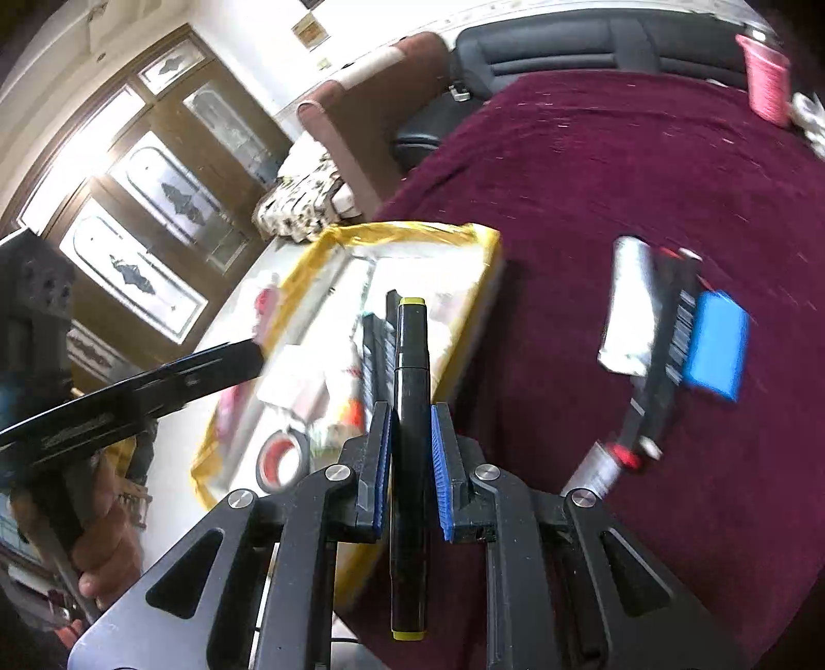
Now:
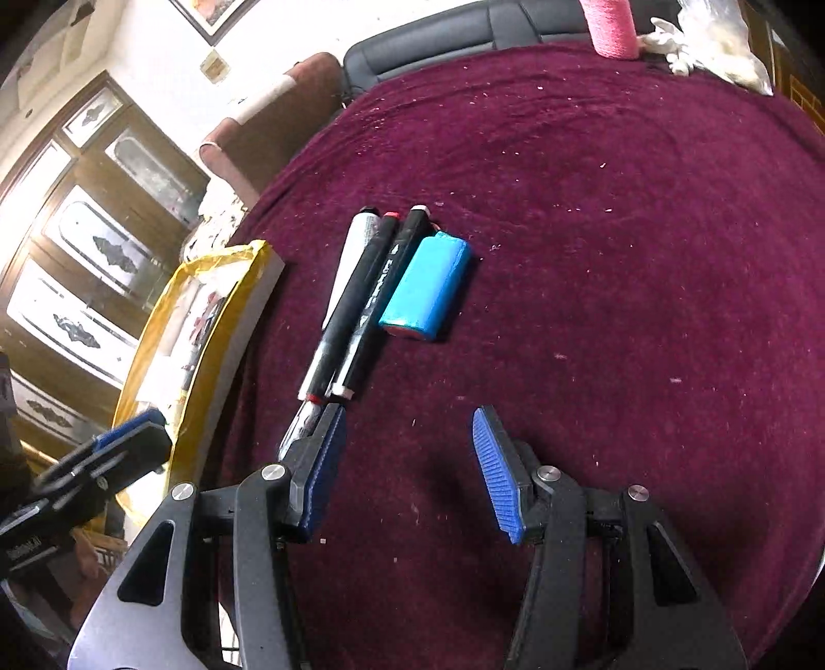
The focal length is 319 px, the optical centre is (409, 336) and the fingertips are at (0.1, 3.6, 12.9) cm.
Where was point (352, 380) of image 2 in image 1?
[660, 438]
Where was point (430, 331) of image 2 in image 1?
[734, 397]
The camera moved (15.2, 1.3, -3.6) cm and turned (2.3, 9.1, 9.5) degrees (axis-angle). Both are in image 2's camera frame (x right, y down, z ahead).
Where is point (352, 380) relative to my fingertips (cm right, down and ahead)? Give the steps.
Same point in image 1: (660, 438)
Lens distortion: too large to triangulate
Depth by eye ≈ 17.9 cm
Right of the camera = (x − centre x) × depth ÷ focal length = (352 − 409) × 17.9 ÷ 319 = -3.2 cm
Down from the camera = (y − centre y) × depth ÷ focal length = (380 − 336) × 17.9 ÷ 319 = 2.5 cm
Offset = (right, down, depth) − fingertips = (-3.2, 2.5, 17.9) − (0.1, 3.6, 12.9) = (-3.3, -1.1, 5.0) cm
If I closed now, would that point be between the fingertips? no
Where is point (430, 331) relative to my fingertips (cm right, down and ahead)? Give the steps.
Same point in image 1: (734, 397)
Lens distortion: too large to triangulate
Depth by eye ≈ 16.9 cm
Right of the camera = (x − centre x) × depth ÷ focal length = (430 − 409) × 16.9 ÷ 319 = 1.1 cm
Down from the camera = (y − centre y) × depth ÷ focal length = (331 − 336) × 16.9 ÷ 319 = -0.3 cm
Offset = (right, down, depth) − fingertips = (1.1, -0.3, 16.9) − (0.1, 3.6, 12.9) = (1.0, -3.9, 4.0) cm
If I closed now, would that point be between the fingertips? no
